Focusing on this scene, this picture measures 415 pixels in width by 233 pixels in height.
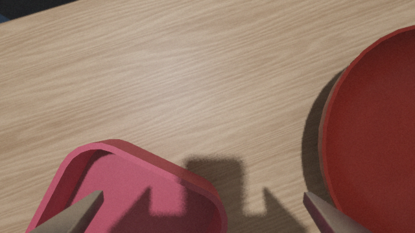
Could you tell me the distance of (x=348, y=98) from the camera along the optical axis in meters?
0.23

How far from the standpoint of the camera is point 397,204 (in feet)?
0.78

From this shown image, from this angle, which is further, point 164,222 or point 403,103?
point 403,103

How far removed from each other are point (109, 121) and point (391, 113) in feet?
0.89

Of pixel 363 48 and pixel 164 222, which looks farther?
pixel 363 48

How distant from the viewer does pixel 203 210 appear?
0.753ft

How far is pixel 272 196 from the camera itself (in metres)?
0.24

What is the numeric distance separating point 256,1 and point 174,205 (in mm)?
209

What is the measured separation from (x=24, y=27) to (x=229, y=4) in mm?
188

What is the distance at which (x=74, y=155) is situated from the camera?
0.18 metres

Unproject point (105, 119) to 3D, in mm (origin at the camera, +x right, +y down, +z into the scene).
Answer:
(-93, 3, 228)

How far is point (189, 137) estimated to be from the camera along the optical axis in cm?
23.3

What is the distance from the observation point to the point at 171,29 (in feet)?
0.77

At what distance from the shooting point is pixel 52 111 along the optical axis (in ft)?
0.74

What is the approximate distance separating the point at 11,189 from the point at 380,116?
0.35m

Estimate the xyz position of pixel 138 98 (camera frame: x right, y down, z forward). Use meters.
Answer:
(-0.064, -0.017, 0.231)

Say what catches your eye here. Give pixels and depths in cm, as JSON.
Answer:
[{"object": "bowl", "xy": [374, 136], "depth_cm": 24.4}]

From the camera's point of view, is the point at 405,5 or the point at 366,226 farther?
the point at 405,5
